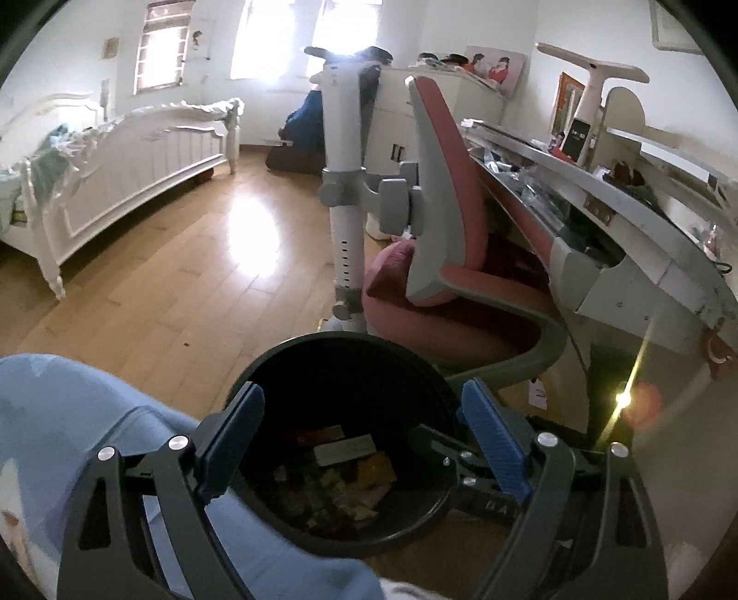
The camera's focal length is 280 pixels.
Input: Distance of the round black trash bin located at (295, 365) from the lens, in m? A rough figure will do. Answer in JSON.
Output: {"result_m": 0.37}
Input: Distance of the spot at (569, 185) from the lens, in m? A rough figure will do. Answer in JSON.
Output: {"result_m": 0.23}
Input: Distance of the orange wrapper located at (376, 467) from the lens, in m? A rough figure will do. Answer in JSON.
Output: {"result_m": 0.44}
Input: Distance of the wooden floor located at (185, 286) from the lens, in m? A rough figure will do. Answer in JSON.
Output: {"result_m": 1.02}
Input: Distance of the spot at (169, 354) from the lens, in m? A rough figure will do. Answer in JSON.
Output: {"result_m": 0.78}
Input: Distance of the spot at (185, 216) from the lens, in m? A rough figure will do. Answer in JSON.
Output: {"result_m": 1.47}
